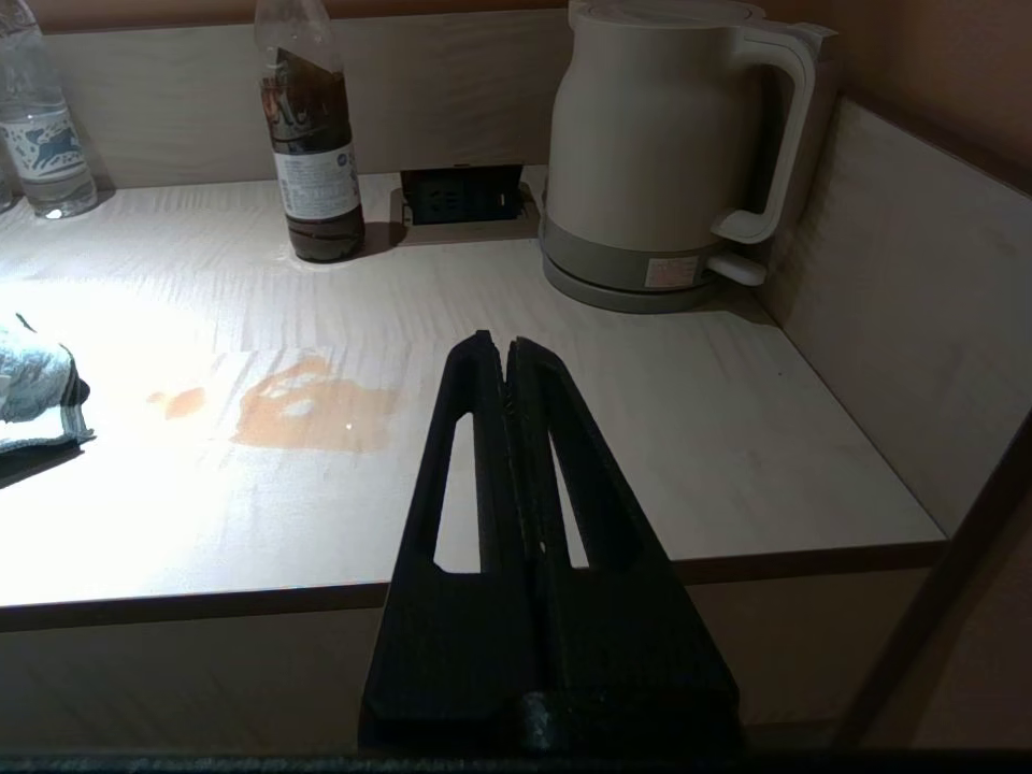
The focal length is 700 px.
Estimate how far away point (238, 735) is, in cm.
38.9
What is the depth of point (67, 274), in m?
0.591
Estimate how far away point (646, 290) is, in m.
0.497
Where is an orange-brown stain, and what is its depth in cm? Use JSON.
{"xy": [310, 410], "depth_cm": 43.5}
